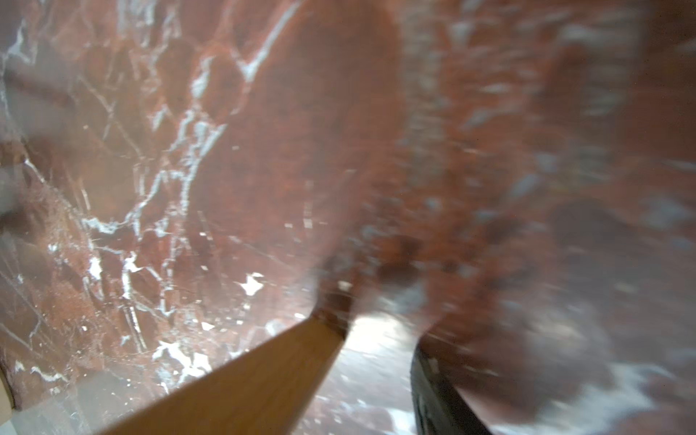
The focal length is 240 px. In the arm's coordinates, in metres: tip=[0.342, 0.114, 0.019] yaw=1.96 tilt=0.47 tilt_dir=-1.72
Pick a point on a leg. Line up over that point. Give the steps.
Leg: at (244, 380)
Going straight down, the gripper lands at: (341, 358)
Offset right in the image ≈ -0.014 m
Offset up in the image ≈ 0.016 m, ignoring height (the point only appears below the landing spot because of the viewpoint)
Image right, in the arm's axes = (cos(yaw), sin(yaw)) = (cos(1.96), sin(1.96)) = (-0.379, 0.925)
Image up, in the arm's axes = (-sin(yaw), cos(yaw)) = (-0.925, -0.379)
Move = offset right × image right + offset up × image up = -0.014 × (-0.379, 0.925) + 0.016 × (-0.925, -0.379) = (-0.009, -0.019) m
Goal = tip + move = (0.342, 0.114) + (-0.009, -0.019) = (0.333, 0.095) m
Length of the move = √((-0.009)² + (-0.019)²) = 0.021 m
Lined up before moving (within 0.02 m)? 0.021 ≥ 0.02, so no
